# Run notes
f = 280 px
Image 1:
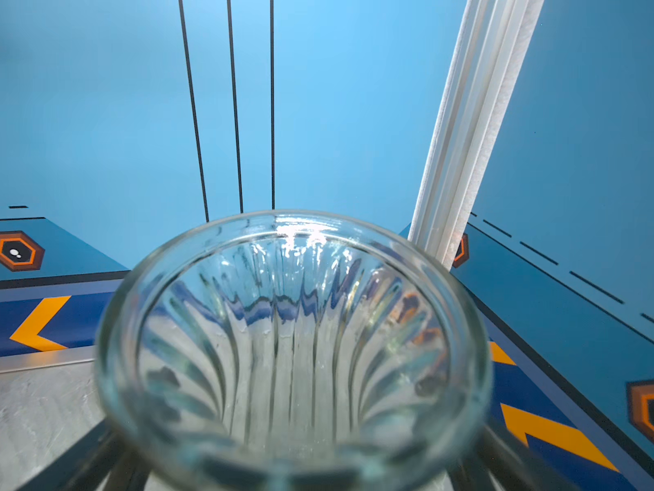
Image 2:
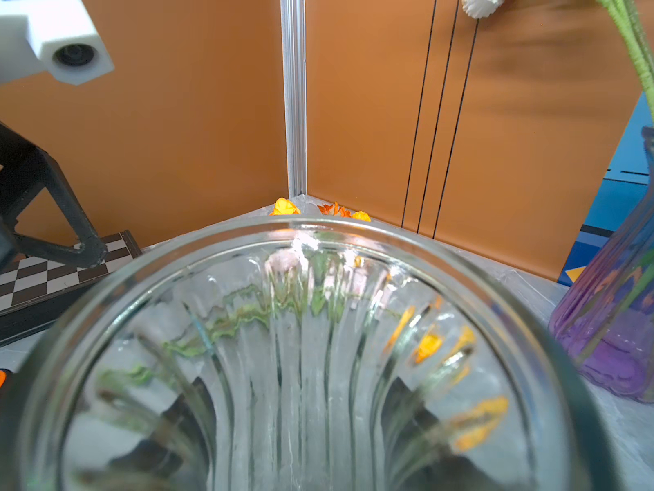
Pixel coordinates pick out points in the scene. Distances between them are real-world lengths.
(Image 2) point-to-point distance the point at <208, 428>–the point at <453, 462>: 3.0 inches
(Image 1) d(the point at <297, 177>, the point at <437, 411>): 10.2 inches
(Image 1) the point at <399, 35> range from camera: 10.3 inches
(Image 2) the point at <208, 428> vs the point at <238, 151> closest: the point at <208, 428>
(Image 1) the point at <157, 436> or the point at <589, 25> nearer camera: the point at <157, 436>
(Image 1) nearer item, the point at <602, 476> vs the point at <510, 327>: the point at <602, 476>
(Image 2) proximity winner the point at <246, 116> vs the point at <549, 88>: the point at <549, 88>
